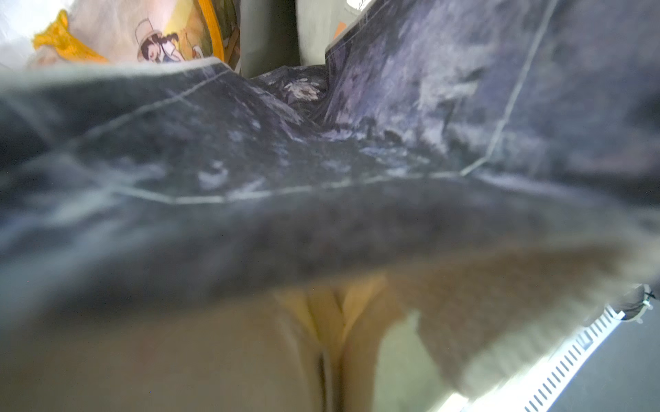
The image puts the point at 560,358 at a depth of 36.5 cm.
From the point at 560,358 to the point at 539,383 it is 5.2 cm.
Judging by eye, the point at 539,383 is 35.8 cm from the camera.
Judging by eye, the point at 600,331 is 37.3 cm from the camera.
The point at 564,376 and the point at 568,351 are 3.6 cm apart.
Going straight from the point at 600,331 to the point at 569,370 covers 8.2 cm.
